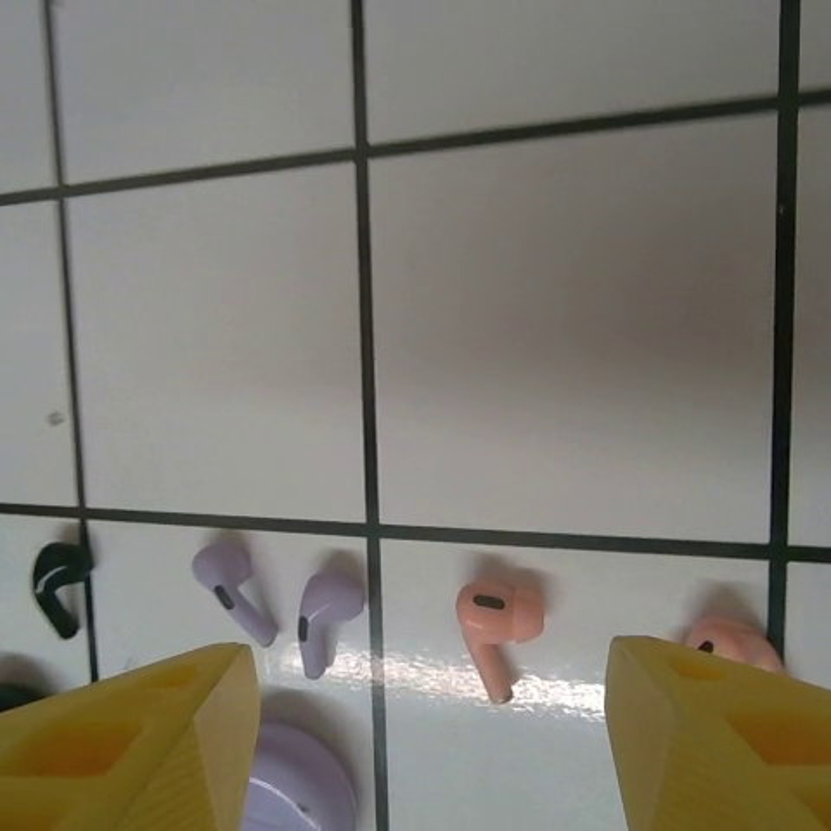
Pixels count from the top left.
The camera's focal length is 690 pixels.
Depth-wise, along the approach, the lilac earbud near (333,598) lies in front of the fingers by 7.6 cm.
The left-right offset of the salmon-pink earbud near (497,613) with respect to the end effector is 1.8 cm to the right.
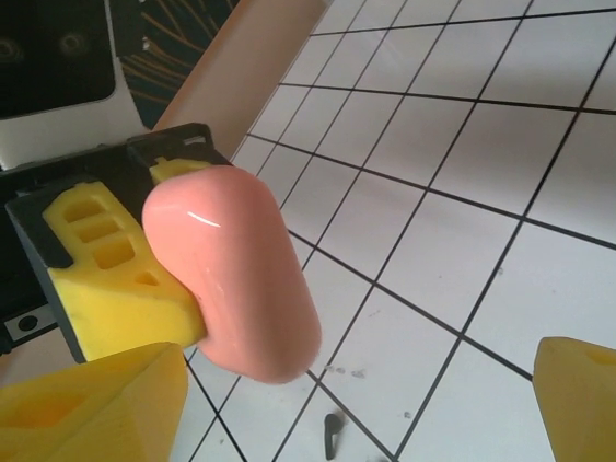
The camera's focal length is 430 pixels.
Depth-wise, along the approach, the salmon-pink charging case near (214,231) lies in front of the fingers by 1.5 cm.
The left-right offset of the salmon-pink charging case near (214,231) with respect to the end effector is 3.2 cm to the left.
